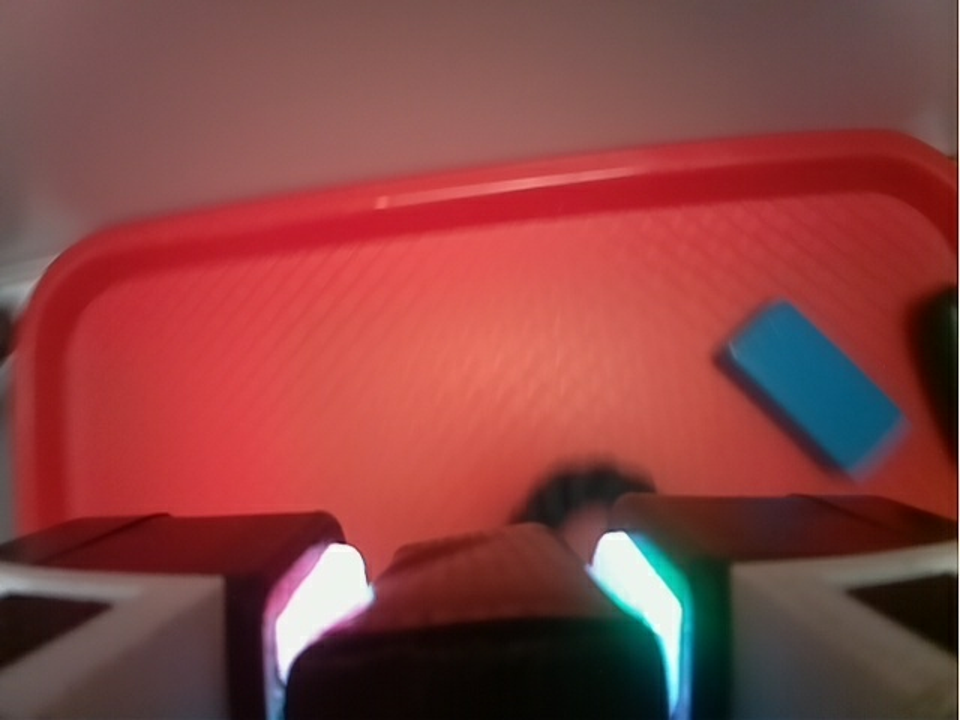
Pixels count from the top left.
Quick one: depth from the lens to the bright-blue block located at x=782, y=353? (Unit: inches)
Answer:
approx. 6.6 inches
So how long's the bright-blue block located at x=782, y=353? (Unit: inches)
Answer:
approx. 2.5 inches
